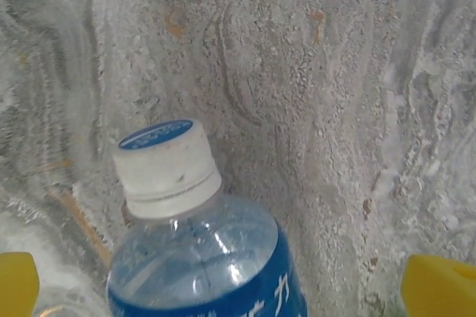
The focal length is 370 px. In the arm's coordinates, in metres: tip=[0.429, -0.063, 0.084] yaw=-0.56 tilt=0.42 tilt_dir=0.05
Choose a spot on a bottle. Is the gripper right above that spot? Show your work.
Bottle: pixel (203, 280)
Where the gripper would land: (193, 236)
Gap right in the picture ~ 0.000 m
Gap up in the picture ~ -0.009 m
Picture right, in the arm's axes = (cos(yaw), sin(yaw)) = (cos(-0.56), sin(-0.56)) = (0.847, -0.531)
Picture up, in the arm's axes = (-sin(yaw), cos(yaw)) = (0.531, 0.847)
Move = gap right * picture right + gap up * picture up = 0.000 * (0.847, -0.531) + (-0.009) * (0.531, 0.847) = (-0.005, -0.008) m
Goal = tip + move = (0.429, -0.063) + (-0.005, -0.008) = (0.424, -0.071) m
Distance to move = sqrt((-0.005)**2 + (-0.008)**2) = 0.009 m
Lined up (within 0.02 m)? 0.009 < 0.02, so yes
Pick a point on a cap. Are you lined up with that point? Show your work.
Cap: pixel (168, 173)
Where the gripper would land: (193, 236)
Gap right in the picture ~ -0.007 m
Gap up in the picture ~ 0.020 m
Picture right, in the arm's axes = (cos(yaw), sin(yaw)) = (cos(-0.56), sin(-0.56)) = (0.847, -0.531)
Picture up, in the arm's axes = (-sin(yaw), cos(yaw)) = (0.531, 0.847)
Move = gap right * picture right + gap up * picture up = -0.007 * (0.847, -0.531) + 0.020 * (0.531, 0.847) = (0.005, 0.021) m
Goal = tip + move = (0.429, -0.063) + (0.005, 0.021) = (0.434, -0.042) m
Distance to move = sqrt(0.005**2 + 0.021**2) = 0.022 m
Lined up (within 0.02 m)? 0.022 >= 0.02, so no
